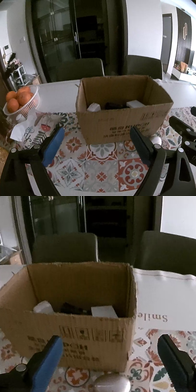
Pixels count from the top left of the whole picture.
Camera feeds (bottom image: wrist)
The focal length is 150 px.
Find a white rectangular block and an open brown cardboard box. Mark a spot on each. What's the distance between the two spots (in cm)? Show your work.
White rectangular block: pixel (104, 311), depth ≈ 31.2 cm
Open brown cardboard box: pixel (73, 338), depth ≈ 19.3 cm
Offset in the image plane ≈ 4.6 cm
Depth offset = 31.2 - 19.3 = 11.9 cm
Total distance = sqrt(offset in the image plane^2 + depth offset^2) = sqrt(4.6^2 + 11.9^2) = 12.8 cm
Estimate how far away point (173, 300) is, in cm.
42.3
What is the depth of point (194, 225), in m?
1.089
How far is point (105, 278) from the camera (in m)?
0.296
